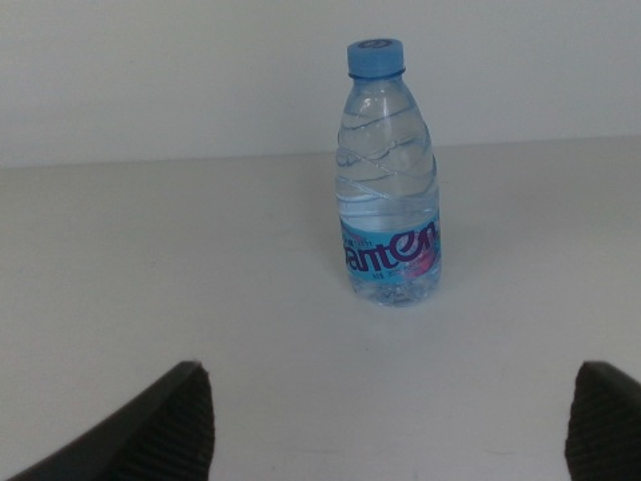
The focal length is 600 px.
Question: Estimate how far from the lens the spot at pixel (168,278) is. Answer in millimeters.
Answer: Approximately 479 millimeters.

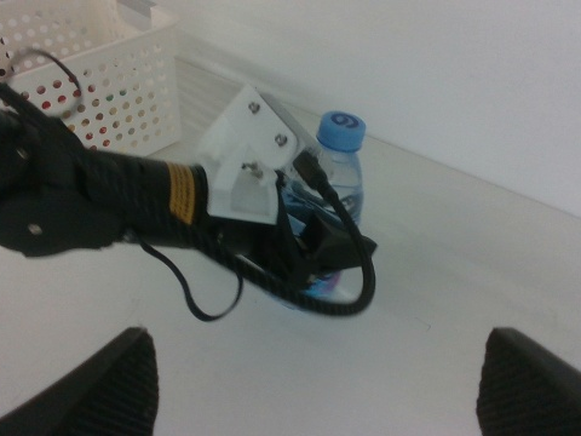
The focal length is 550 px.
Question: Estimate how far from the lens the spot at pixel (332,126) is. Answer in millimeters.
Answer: Approximately 338 millimeters.

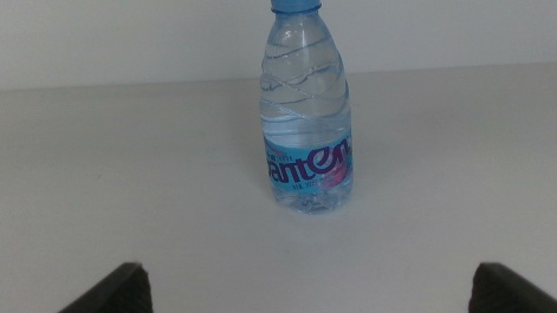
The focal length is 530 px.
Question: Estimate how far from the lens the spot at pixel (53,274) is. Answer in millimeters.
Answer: Approximately 382 millimeters.

